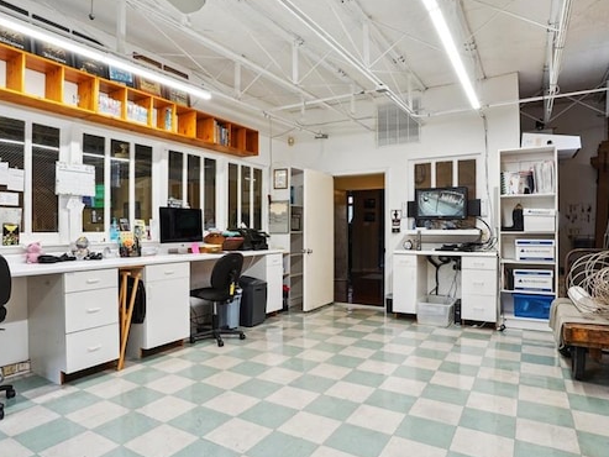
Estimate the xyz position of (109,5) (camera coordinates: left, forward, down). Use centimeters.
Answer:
(185, 369, -210)

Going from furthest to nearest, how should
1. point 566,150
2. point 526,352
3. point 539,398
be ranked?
point 566,150, point 526,352, point 539,398

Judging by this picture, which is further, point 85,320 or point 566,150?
point 566,150

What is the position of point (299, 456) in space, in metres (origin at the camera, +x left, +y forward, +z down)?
(0.03, 2.18, 1.26)

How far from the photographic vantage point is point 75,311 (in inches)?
122

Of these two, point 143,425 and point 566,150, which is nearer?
point 143,425

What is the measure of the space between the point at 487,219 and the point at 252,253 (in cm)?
332

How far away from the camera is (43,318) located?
3.21m

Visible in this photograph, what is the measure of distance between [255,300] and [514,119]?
4261 mm

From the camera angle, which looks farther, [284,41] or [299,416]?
[284,41]

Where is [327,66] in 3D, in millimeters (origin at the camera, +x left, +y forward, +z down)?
(-285, 5041, -2035)

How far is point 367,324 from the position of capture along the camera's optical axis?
5.35 metres

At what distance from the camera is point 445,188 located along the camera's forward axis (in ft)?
19.0

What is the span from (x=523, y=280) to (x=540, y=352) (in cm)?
127

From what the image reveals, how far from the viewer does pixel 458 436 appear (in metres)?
2.44

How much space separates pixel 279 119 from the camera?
561 cm

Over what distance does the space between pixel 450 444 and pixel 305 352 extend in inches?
74.6

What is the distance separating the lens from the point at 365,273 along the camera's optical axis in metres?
9.22

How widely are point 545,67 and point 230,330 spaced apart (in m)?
5.23

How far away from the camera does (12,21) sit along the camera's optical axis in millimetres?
2388

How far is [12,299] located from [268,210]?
3.79 metres

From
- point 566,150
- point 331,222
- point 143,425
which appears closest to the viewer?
point 143,425

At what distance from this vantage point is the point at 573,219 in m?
6.95
